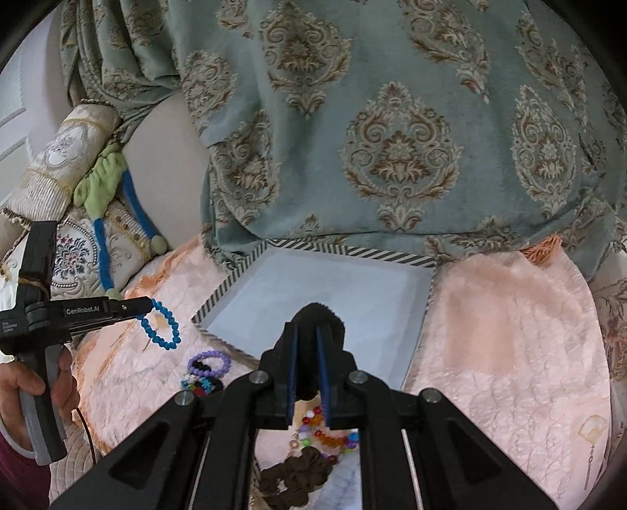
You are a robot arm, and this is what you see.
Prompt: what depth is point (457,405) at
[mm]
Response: 182 millimetres

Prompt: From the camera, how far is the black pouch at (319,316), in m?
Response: 0.127 metres

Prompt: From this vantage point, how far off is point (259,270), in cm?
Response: 45.8 centimetres

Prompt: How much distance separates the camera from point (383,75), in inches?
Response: 11.7 inches

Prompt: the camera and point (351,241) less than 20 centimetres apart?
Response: no

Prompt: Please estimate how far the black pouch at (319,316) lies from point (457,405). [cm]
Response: 20.1 centimetres

